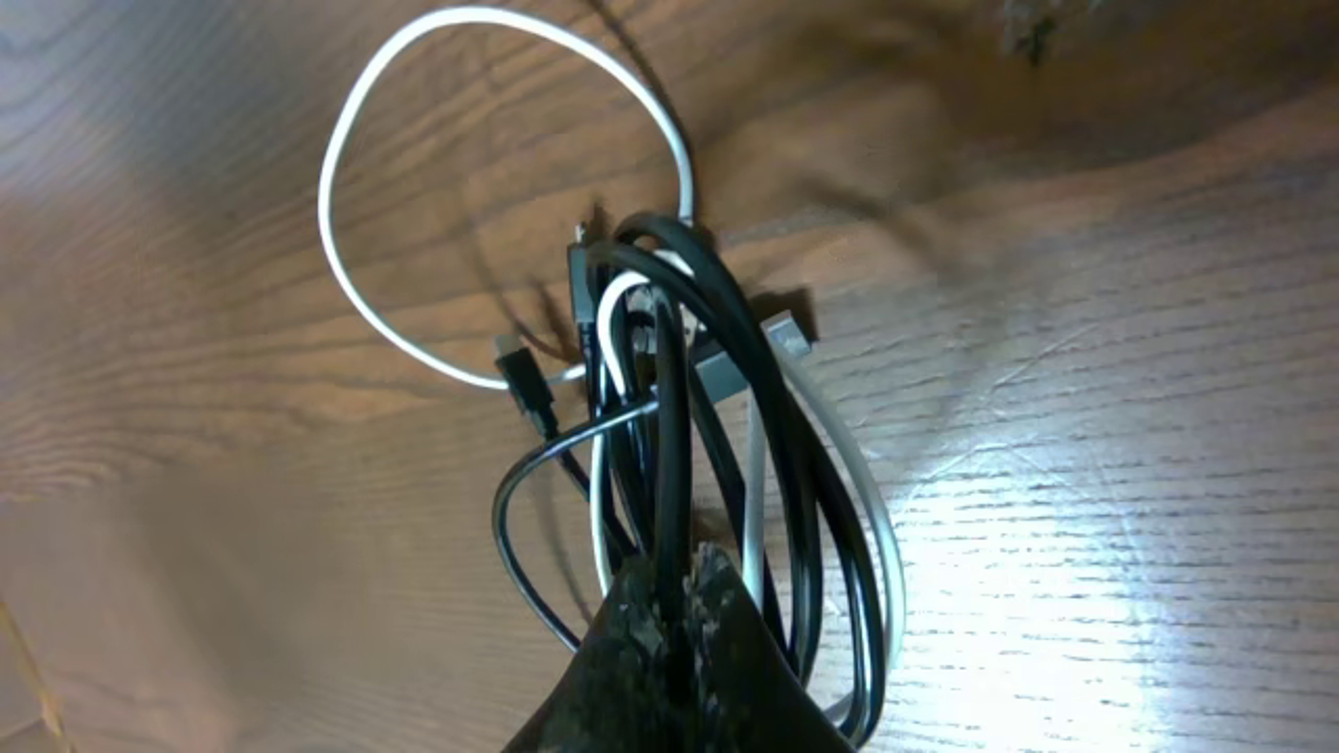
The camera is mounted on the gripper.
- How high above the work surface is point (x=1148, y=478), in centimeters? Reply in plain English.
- It's 0.0 centimeters up.
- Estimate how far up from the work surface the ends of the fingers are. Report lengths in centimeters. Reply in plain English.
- The tips are 9.0 centimeters up.
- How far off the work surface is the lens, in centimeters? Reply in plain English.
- It's 15.7 centimeters up.
